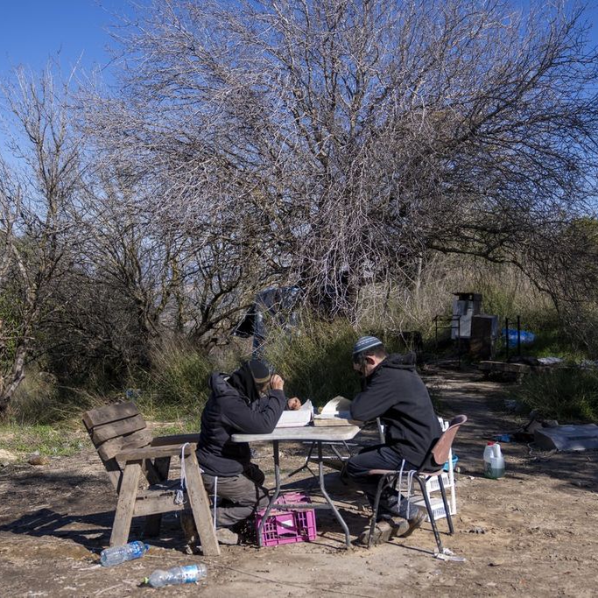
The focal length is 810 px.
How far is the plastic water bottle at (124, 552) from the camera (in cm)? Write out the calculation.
Edges: (99, 560), (149, 547)
Actual size ≈ 33.8 cm
Size in the image = √((149 − 99)² + (560 − 547)²) = 52 px
Depth = focal length × actual size / size in the image = 810 × 33.8 / 52 = 526.5 cm
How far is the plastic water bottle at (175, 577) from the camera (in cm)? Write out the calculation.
Edges: (145, 580), (206, 572)
Actual size ≈ 37.7 cm
Size in the image = √((206 − 145)² + (580 − 572)²) = 62 px
Depth = focal length × actual size / size in the image = 810 × 37.7 / 62 = 492.5 cm
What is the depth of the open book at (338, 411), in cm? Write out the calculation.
Edges: (313, 423), (357, 423)
Actual size ≈ 32.0 cm
Size in the image = 357 − 313 = 44 px
Depth = focal length × actual size / size in the image = 810 × 32.0 / 44 = 589.1 cm
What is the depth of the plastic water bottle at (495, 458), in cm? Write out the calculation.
Edges: (493, 442), (495, 479)
Actual size ≈ 33.1 cm
Size in the image = √((495 − 493)² + (479 − 442)²) = 37 px
Depth = focal length × actual size / size in the image = 810 × 33.1 / 37 = 724.6 cm
